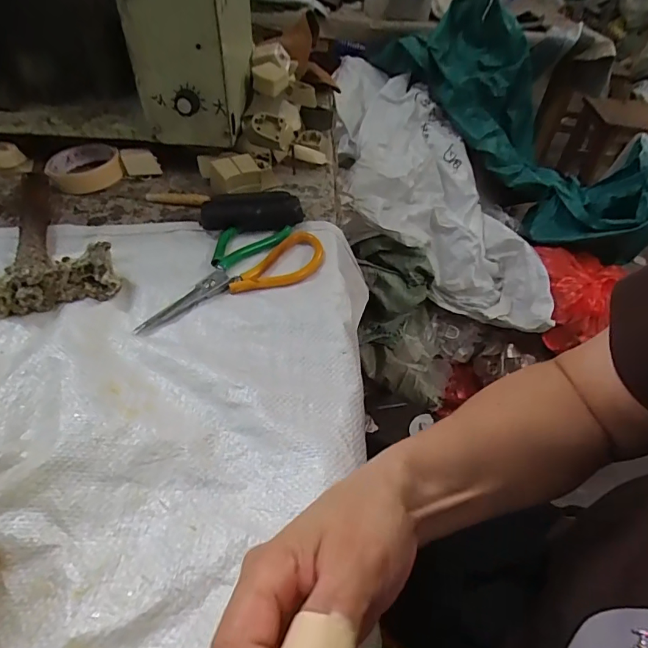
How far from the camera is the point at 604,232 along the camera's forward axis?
1140 millimetres

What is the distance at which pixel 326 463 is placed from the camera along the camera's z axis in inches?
11.07

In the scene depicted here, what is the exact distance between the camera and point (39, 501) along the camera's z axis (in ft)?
0.86

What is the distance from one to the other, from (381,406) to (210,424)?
0.89 meters

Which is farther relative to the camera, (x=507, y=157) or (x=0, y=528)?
(x=507, y=157)

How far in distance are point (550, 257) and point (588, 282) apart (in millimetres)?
124

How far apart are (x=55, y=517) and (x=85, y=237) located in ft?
0.99

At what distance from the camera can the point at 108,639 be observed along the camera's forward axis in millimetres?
215

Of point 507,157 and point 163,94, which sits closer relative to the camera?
point 163,94

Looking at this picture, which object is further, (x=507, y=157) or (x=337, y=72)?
(x=507, y=157)

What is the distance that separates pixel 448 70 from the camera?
112.7 centimetres

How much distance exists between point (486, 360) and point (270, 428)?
0.93m

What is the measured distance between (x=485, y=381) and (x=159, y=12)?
3.241 feet

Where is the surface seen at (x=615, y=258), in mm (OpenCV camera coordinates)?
(811, -182, 1233)

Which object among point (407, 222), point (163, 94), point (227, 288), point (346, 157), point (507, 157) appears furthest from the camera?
point (507, 157)

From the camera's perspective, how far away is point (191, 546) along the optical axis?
0.25 metres

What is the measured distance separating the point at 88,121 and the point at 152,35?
0.467 ft

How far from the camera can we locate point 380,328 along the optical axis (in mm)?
976

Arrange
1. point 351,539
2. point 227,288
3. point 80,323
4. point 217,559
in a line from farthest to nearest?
point 227,288 > point 80,323 > point 217,559 > point 351,539

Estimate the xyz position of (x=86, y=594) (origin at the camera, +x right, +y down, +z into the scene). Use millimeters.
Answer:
(-122, 139, 229)

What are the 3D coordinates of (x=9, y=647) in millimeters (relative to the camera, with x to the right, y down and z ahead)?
(-153, 157, 216)

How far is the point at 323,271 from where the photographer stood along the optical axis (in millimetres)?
435

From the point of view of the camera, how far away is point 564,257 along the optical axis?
1175mm
